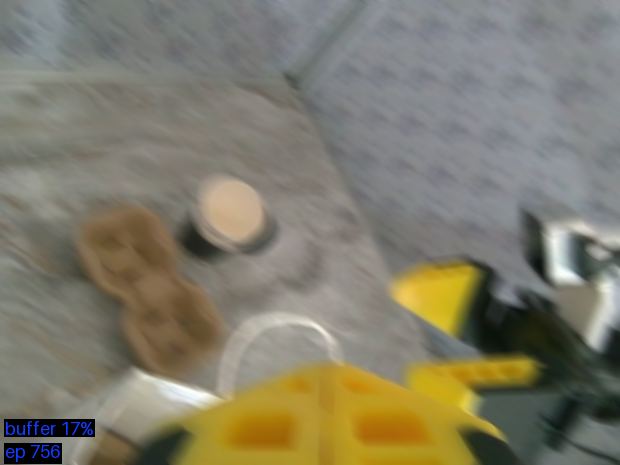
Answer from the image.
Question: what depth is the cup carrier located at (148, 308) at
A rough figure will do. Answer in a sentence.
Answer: Relative to the camera, the cup carrier located at (148, 308) sits at a depth of 505 mm.

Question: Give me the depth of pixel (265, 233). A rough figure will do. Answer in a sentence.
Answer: The camera is separated from pixel (265, 233) by 671 mm.

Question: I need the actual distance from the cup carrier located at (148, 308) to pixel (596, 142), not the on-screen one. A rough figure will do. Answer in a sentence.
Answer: The direct distance between the cup carrier located at (148, 308) and pixel (596, 142) works out to 666 mm.

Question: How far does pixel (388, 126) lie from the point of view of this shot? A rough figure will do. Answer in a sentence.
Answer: Along the camera's viewing axis, pixel (388, 126) is 853 mm out.

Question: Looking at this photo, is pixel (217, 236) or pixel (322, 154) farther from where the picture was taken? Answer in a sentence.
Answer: Out of pixel (217, 236) and pixel (322, 154), the one further from the camera is pixel (322, 154).

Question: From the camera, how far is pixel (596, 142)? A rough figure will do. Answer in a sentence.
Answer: From the viewpoint of this photo, pixel (596, 142) is 610 mm away.

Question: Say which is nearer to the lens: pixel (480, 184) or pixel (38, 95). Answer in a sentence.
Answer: Between pixel (480, 184) and pixel (38, 95), the lens is nearest to pixel (38, 95).

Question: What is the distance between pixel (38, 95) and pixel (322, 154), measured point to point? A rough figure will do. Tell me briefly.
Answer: Straight-line distance, pixel (38, 95) to pixel (322, 154): 502 mm.

